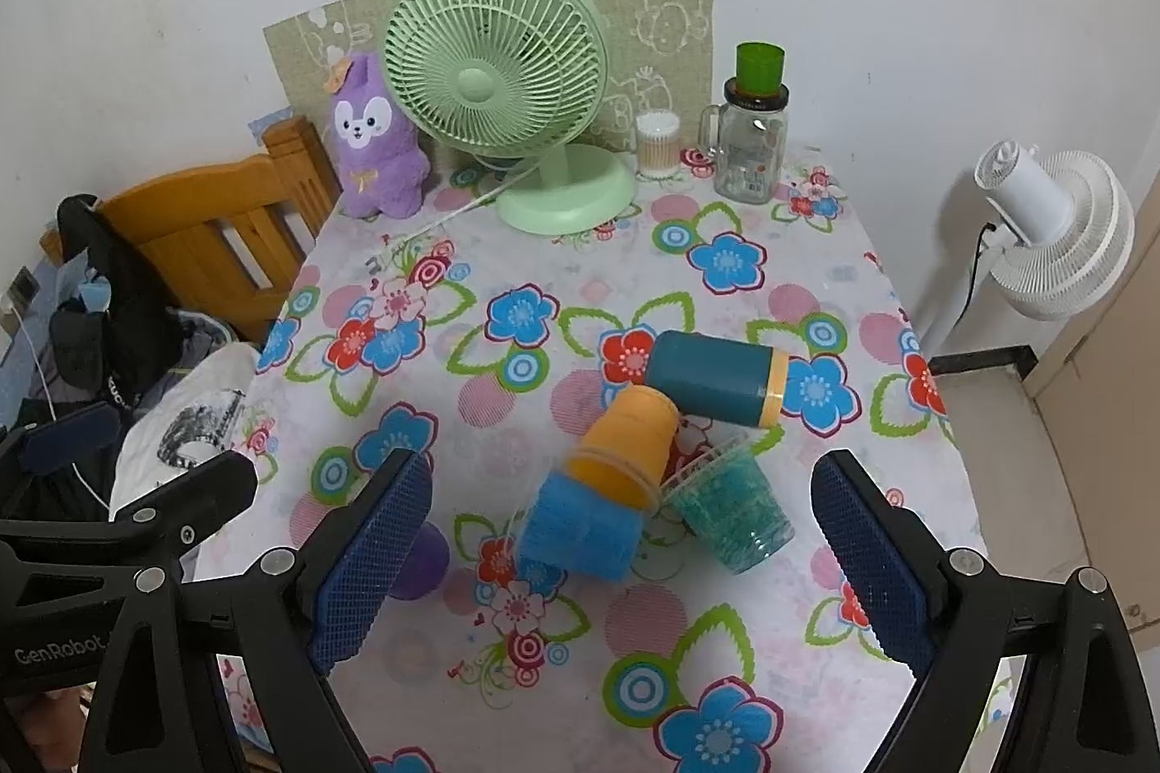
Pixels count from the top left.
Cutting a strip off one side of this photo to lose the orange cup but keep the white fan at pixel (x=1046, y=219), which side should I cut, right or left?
left
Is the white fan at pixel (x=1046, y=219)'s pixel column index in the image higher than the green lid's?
yes
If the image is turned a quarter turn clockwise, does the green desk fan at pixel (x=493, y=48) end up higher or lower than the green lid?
higher
